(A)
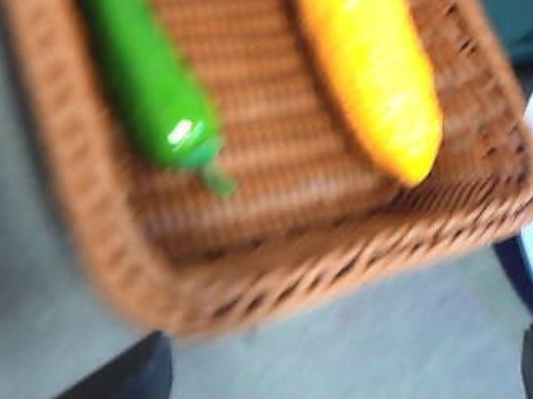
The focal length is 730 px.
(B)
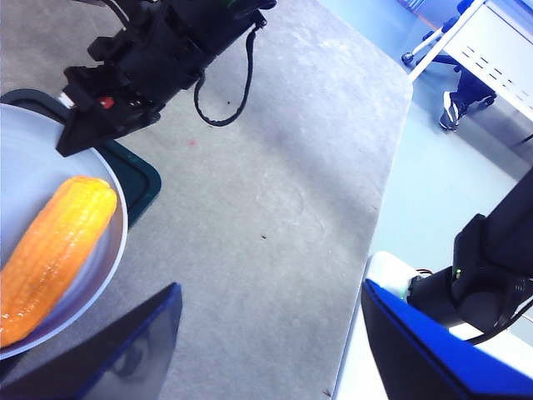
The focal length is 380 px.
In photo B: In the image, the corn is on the left.
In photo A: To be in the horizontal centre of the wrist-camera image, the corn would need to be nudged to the left.
